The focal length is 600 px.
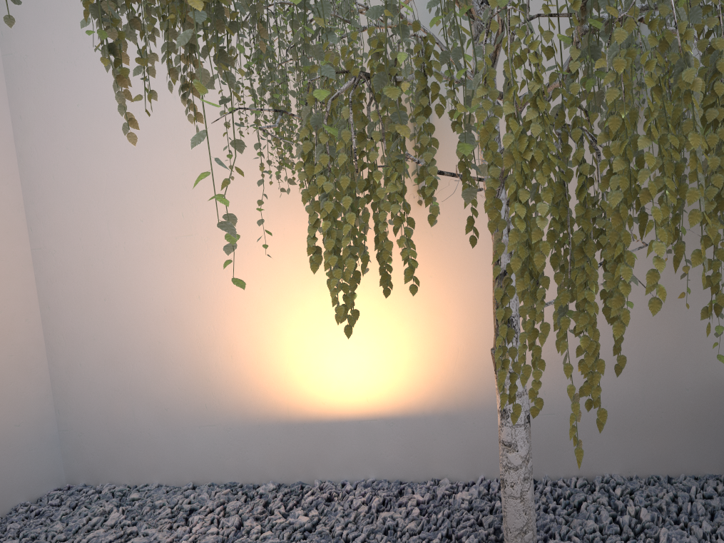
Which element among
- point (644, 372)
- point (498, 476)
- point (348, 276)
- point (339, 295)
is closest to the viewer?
point (348, 276)

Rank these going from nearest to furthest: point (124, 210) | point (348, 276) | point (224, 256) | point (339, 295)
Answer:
point (348, 276)
point (339, 295)
point (224, 256)
point (124, 210)

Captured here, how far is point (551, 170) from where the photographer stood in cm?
81

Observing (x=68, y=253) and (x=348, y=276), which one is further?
(x=68, y=253)

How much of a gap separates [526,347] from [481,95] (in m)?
0.42

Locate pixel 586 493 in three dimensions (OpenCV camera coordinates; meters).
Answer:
(0.88, 0.88, 2.21)

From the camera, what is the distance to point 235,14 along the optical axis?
1317 millimetres

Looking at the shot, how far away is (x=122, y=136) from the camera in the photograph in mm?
3121

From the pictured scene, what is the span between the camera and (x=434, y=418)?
259cm

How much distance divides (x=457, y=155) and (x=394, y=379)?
1669mm

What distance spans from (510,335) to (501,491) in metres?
1.07

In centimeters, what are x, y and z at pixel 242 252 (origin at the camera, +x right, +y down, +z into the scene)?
(-51, -8, 291)

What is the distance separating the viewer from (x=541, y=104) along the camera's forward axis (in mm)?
808

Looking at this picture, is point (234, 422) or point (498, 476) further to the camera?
point (234, 422)

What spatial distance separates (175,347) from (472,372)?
1409mm

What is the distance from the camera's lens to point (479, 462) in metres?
2.51

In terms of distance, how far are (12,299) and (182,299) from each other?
2.54 feet

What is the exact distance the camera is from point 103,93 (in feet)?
10.3

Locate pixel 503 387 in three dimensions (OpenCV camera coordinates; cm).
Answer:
(25, 21, 106)

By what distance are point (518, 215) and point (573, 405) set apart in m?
0.33

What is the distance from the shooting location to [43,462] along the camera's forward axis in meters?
3.30

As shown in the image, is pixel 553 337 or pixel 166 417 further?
pixel 166 417

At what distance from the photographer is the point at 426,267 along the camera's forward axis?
257 centimetres
